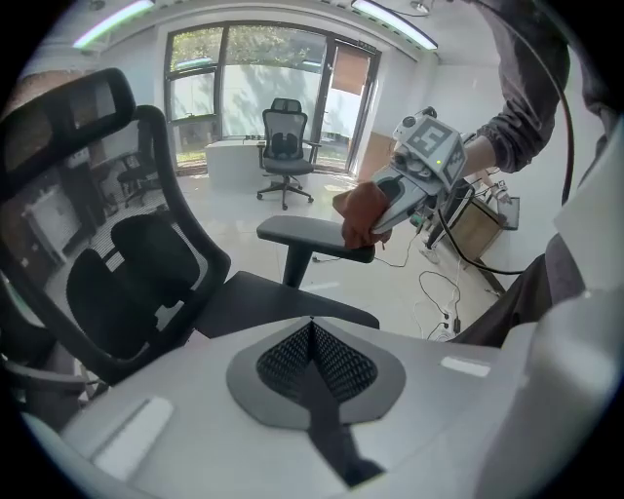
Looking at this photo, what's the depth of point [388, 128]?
Looks like 6.7 ft.
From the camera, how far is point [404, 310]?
2.9 ft, roughly.
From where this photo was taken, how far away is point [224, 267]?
It's 1.4 ft away.
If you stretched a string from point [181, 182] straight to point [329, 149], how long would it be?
Best guess: 9.0 ft.
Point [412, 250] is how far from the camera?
Looks like 4.5 ft.
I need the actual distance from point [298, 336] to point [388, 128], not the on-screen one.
10.8 ft or so.
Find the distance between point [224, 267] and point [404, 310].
I get 3.6 ft.
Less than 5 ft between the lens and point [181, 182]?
no
